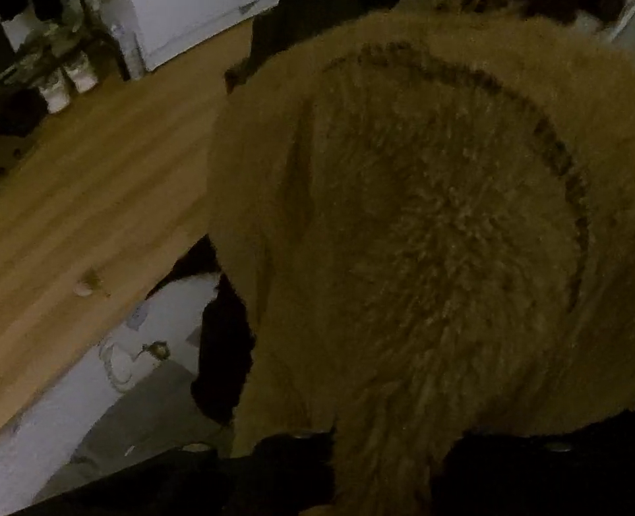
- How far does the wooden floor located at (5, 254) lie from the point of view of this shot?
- 1.18 meters.
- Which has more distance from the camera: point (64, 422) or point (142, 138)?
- Point (142, 138).
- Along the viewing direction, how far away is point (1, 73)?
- 1.31 meters.
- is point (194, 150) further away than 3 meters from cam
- No.
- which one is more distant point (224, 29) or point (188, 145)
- Point (224, 29).
